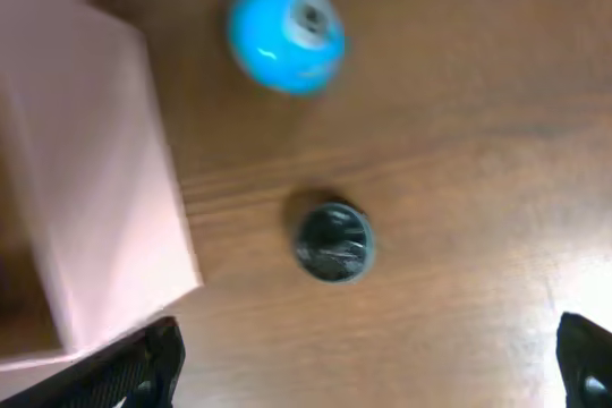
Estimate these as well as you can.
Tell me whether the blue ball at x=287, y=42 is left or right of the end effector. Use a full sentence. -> In this image, the blue ball at x=287, y=42 sits on the gripper's left.
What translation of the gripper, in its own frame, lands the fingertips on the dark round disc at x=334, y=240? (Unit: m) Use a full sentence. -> Measured from the fingertips in the end effector's frame, the dark round disc at x=334, y=240 lies 0.016 meters left, 0.046 meters down and 0.128 meters forward.
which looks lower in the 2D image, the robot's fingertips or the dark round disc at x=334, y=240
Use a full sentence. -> The robot's fingertips are lower in the 2D image.
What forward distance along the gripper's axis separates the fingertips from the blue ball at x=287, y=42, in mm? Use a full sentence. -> Depth-wise, along the approach, the blue ball at x=287, y=42 lies in front of the fingers by 130 millimeters.
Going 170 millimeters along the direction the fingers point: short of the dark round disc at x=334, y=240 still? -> no
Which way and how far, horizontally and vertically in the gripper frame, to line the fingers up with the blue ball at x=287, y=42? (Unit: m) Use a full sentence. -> The sideways and vertical offset from the gripper's axis to the blue ball at x=287, y=42 is 0.037 meters left and 0.068 meters up.
